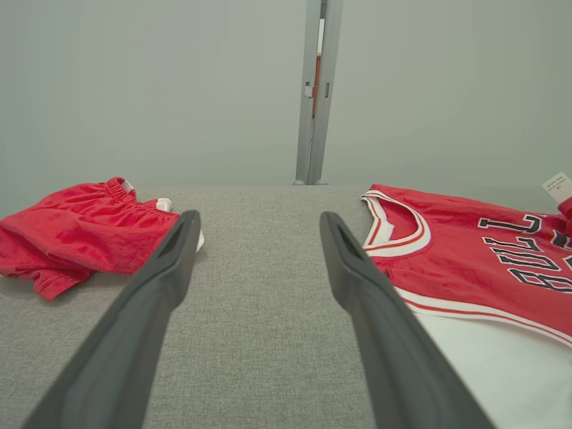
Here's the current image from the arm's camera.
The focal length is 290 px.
Question: Tell me whether point (169,259) is closer to the camera than point (218,151).
Answer: yep

Question: Range to point (33,28)?
Answer: 21.1 in

Question: Of point (68,262) and point (476,83), which is a longer way from the camera?
Answer: point (476,83)

Question: In this picture, how far from the camera is point (211,200)?
Answer: 16.7 in

Question: Please compute the straight-line distance between point (218,151) and point (68,262).
Answer: 21.6 in

Question: From where this photo was taken, how far away is point (391,89)?
Answer: 29.2 in

Question: In the actual world, point (391,89) is how far from point (33,28)?
Answer: 33.0 in

